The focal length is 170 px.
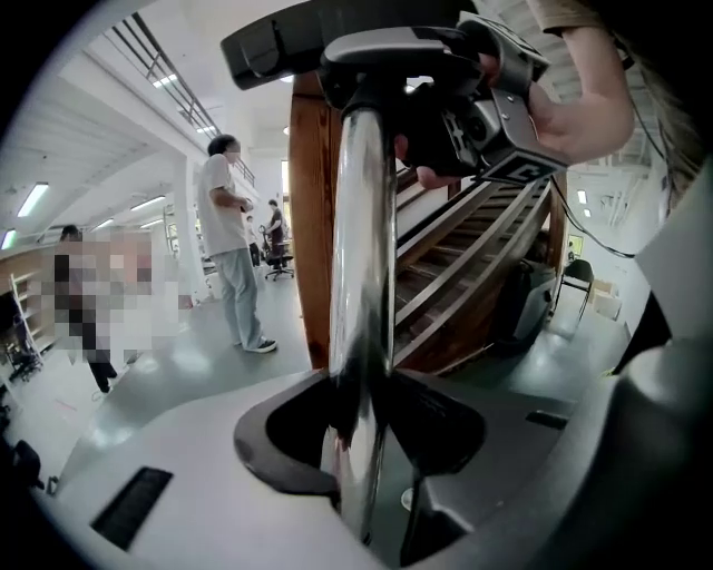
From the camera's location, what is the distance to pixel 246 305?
3.739 ft

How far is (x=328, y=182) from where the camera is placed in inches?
11.46

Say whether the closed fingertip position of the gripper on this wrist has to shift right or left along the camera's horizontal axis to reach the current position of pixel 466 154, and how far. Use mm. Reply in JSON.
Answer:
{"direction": "right", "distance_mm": 89}

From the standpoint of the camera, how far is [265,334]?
1.494 metres

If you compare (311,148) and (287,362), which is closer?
(311,148)

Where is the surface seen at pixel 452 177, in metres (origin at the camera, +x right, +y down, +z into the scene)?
(0.098, -0.109, 0.138)

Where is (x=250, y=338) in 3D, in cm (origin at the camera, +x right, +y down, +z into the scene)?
(-85.5, 43.7, 120.0)

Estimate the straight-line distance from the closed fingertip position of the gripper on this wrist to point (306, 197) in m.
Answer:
0.298

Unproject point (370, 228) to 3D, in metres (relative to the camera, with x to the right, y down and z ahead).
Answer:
(0.007, -0.028, 0.079)

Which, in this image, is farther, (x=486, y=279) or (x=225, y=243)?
(x=225, y=243)

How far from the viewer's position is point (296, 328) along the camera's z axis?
1.585 meters

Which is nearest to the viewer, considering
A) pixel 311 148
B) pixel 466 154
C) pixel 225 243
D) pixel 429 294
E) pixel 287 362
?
pixel 466 154

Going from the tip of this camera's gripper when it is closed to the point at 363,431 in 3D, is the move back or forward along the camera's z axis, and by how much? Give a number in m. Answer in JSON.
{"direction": "back", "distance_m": 0.034}

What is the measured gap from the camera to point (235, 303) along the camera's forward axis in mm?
1126

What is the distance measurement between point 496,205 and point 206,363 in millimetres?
2973

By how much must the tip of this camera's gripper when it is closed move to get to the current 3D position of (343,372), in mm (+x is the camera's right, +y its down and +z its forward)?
(-14, -9, -31)

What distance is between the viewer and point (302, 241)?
30.8 cm

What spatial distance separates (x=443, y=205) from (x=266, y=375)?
268.5cm

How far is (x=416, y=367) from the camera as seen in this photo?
2.643 ft

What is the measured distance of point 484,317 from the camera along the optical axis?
892 mm

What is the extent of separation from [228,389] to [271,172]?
21.871 feet

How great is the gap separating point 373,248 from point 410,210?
2182 millimetres

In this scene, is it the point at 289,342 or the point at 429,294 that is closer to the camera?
the point at 429,294

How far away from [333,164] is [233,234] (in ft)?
3.509

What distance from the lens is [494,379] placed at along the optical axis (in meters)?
0.871

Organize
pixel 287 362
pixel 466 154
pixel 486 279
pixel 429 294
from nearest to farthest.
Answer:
pixel 466 154 → pixel 429 294 → pixel 486 279 → pixel 287 362

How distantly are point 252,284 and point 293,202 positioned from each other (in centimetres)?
111.5
